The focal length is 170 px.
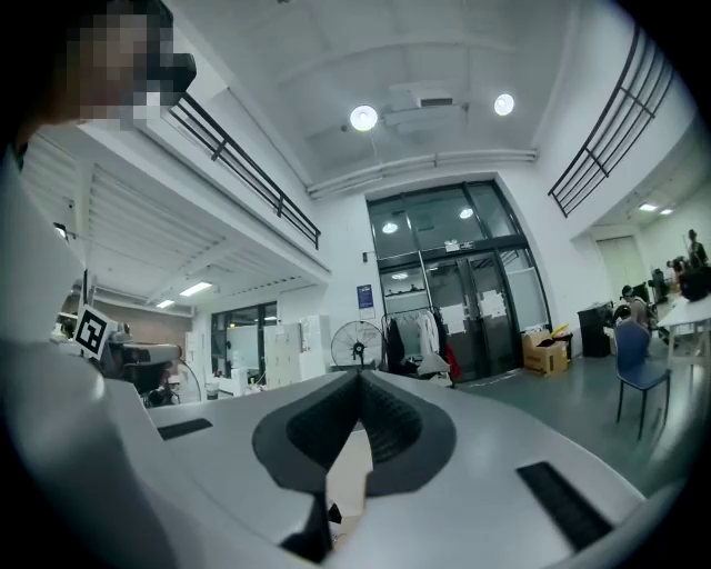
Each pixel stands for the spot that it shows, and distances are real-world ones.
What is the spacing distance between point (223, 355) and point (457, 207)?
8306 millimetres

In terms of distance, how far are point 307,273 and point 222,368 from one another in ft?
15.700

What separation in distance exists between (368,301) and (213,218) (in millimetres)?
2854

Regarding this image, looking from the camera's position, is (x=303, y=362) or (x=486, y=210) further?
(x=486, y=210)

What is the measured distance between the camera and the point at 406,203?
4211 mm

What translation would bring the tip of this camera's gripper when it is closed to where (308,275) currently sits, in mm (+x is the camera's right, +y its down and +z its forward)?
(-960, -327, 2999)

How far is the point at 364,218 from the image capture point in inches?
156.18

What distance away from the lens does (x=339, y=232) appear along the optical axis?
4.027m

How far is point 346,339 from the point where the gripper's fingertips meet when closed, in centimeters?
256.5

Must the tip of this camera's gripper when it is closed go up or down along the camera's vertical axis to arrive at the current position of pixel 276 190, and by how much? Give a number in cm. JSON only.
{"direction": "up", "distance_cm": 182.9}

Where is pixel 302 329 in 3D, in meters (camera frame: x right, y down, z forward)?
(-1.141, 0.806, 3.254)

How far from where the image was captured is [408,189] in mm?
4105

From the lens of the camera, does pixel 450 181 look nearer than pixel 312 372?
No

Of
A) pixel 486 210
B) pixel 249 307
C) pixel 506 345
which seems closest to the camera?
pixel 506 345

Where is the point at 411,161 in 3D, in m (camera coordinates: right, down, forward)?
(1.292, -3.169, 3.493)

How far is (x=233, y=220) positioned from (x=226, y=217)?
101mm

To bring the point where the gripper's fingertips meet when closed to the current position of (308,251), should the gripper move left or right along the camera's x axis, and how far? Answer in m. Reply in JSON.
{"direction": "left", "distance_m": 0.893}

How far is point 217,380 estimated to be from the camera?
3940 millimetres

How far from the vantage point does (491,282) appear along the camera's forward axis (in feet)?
10.505

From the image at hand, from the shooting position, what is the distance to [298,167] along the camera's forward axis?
345.9cm

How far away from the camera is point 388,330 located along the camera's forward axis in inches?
120.37

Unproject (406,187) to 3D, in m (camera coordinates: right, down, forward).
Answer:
(1.250, -2.746, 4.034)

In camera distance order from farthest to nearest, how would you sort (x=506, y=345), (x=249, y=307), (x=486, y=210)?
(x=249, y=307) > (x=486, y=210) > (x=506, y=345)

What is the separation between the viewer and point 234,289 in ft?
13.286

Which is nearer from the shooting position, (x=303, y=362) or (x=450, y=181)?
(x=303, y=362)

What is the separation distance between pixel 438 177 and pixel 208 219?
489.0 centimetres

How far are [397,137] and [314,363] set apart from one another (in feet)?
19.061
